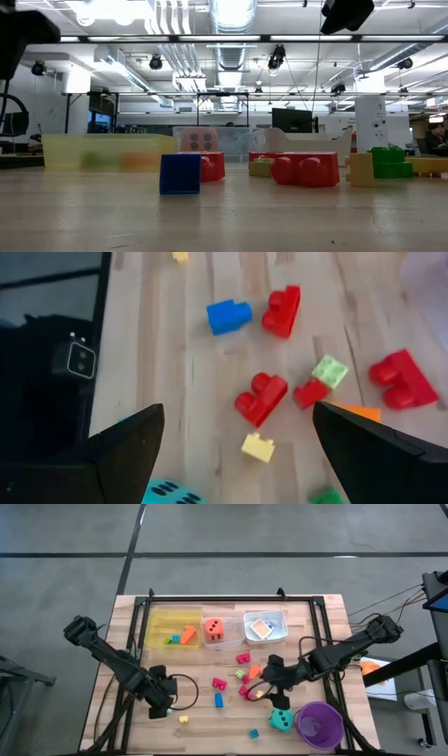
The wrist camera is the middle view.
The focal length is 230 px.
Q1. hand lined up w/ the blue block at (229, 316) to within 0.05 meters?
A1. yes

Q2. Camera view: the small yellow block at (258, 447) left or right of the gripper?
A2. For the small yellow block at (258, 447), it's right.

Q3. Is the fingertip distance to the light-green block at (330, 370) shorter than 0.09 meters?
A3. no

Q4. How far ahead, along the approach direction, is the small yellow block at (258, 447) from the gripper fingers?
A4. 0.110 meters from the fingertips.

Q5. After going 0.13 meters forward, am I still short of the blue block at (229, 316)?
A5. yes

